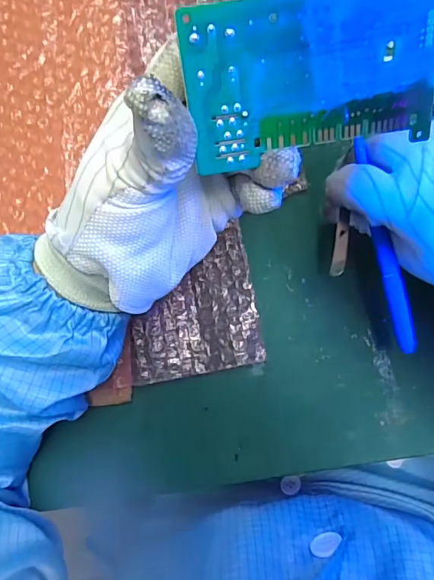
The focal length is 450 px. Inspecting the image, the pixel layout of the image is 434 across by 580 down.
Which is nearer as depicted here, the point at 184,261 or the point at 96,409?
the point at 184,261

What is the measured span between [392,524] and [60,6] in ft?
1.409

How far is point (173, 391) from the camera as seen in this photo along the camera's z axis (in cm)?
32.0

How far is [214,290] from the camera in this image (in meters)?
0.322

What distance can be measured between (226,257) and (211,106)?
0.157 metres

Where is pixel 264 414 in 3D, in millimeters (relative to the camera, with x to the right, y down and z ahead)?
(34, 89, 321)

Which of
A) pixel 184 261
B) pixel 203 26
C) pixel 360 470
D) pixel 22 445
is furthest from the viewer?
pixel 360 470

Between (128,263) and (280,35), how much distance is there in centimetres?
11.5

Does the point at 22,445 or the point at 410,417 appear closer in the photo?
the point at 22,445

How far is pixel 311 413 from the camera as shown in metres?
0.318

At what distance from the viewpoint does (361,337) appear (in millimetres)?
317

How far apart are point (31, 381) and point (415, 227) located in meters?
0.219

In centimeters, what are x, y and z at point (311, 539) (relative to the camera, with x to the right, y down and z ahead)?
(6.0, 15.6, 28.1)

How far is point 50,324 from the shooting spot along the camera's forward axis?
23.4 centimetres

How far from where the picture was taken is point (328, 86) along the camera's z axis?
0.174m

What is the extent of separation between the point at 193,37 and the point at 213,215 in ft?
0.295

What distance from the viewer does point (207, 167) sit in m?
0.184

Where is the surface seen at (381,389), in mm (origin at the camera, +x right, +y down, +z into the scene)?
(115, 70, 312)

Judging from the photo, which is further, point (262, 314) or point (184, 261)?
point (262, 314)

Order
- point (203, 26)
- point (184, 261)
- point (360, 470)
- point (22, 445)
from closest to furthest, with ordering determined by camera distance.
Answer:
point (203, 26) → point (184, 261) → point (22, 445) → point (360, 470)

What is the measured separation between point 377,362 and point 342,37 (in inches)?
8.56

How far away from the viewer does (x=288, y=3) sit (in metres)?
0.158

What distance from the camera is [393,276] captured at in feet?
0.875
